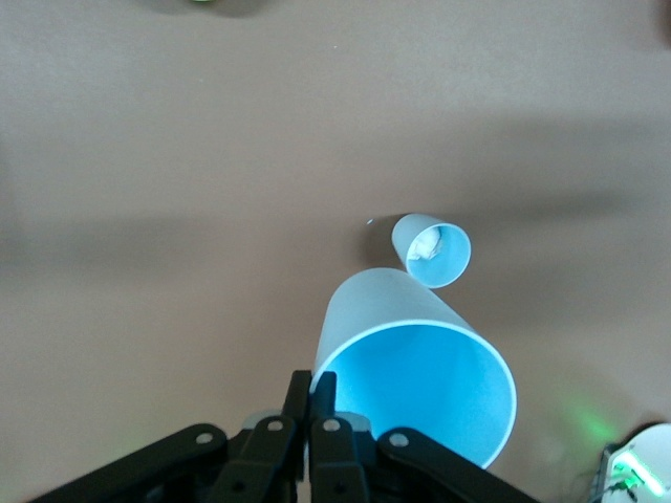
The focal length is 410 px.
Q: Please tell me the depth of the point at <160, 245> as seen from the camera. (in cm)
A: 46.9
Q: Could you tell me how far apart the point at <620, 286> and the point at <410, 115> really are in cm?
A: 44.4
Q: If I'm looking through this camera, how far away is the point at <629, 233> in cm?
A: 59.5
